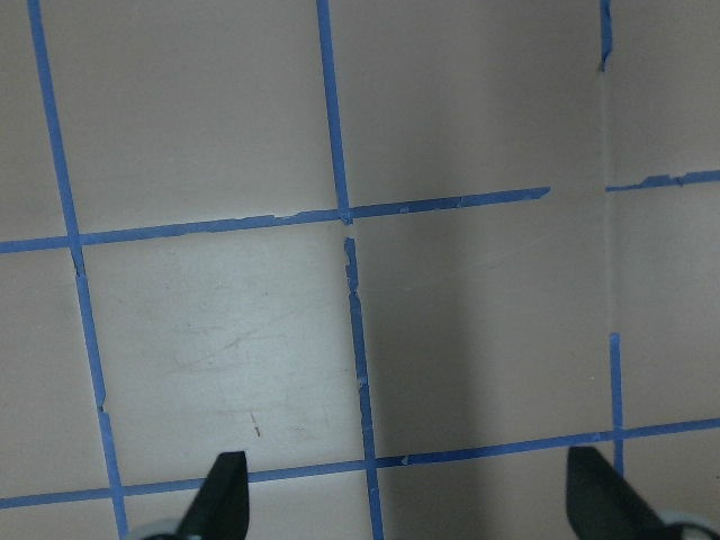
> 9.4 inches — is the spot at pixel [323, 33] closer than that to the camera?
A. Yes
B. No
B
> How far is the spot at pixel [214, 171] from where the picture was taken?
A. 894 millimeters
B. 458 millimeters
B
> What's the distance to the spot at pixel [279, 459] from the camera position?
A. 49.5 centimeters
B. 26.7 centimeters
A
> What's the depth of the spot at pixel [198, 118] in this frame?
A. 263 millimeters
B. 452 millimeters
B
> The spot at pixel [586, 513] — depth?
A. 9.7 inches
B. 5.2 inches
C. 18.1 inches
B
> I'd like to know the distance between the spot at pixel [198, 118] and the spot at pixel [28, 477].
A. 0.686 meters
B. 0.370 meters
B
